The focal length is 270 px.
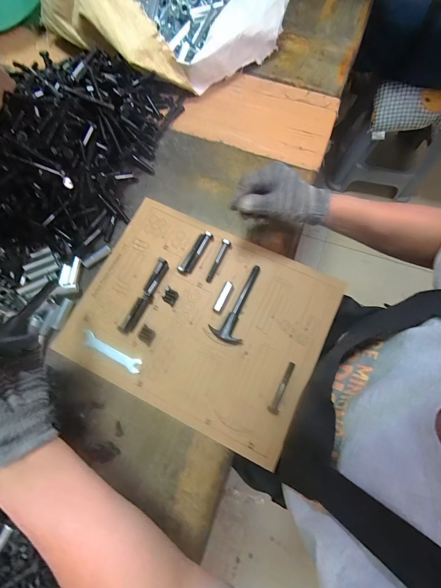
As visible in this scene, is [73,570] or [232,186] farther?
[232,186]

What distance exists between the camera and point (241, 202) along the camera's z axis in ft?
1.162

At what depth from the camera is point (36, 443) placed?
0.808ft

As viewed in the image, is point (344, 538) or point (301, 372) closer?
point (344, 538)

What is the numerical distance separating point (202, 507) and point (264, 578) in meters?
0.763

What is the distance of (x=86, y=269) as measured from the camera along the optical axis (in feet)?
1.443

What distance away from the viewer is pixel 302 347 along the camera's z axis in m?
0.400

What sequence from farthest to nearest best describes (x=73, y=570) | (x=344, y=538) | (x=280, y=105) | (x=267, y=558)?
(x=267, y=558) > (x=280, y=105) > (x=73, y=570) > (x=344, y=538)

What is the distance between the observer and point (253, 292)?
0.429 metres

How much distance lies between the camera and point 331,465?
235mm

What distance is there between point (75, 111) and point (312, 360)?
49.6 cm

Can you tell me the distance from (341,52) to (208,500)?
806 millimetres

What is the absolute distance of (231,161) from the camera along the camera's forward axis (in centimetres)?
48.8

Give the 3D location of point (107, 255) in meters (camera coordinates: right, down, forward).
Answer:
(-0.186, -0.063, 0.448)

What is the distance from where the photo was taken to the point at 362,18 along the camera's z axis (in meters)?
0.564

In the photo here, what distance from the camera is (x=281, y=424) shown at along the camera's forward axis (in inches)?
14.75

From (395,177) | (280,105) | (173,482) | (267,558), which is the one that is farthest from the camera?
(395,177)

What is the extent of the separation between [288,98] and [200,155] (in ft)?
0.659

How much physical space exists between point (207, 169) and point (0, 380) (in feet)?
1.380

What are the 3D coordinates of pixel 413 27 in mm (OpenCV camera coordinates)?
(481, -663, 672)

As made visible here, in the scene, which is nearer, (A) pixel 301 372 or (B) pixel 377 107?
(A) pixel 301 372

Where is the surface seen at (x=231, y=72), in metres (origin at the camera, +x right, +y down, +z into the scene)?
(0.021, -0.409, 0.502)

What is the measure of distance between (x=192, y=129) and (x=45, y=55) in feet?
0.922
